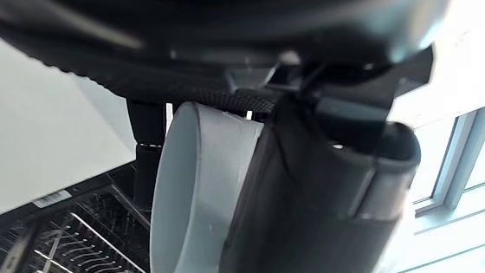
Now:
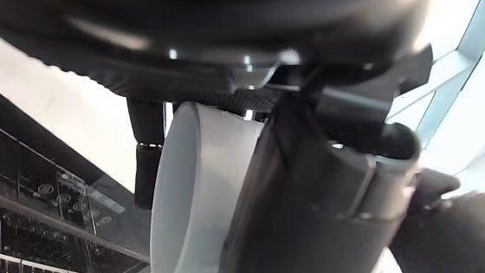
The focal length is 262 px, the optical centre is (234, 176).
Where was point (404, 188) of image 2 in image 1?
on the gripper
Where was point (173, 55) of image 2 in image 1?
on the gripper
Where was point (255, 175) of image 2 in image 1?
on the gripper
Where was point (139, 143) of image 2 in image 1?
on the gripper
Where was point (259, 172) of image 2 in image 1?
on the gripper
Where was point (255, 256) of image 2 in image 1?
on the gripper
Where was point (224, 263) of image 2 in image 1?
on the gripper
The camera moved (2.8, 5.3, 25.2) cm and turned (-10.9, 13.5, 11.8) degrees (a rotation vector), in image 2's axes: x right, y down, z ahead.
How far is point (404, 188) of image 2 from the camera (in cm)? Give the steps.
In image 1: it moves with the camera, so can't triangulate
Depth by eye ≈ 5.4 cm
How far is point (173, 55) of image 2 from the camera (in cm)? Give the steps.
In image 1: it moves with the camera, so can't triangulate
Depth by eye ≈ 5.1 cm
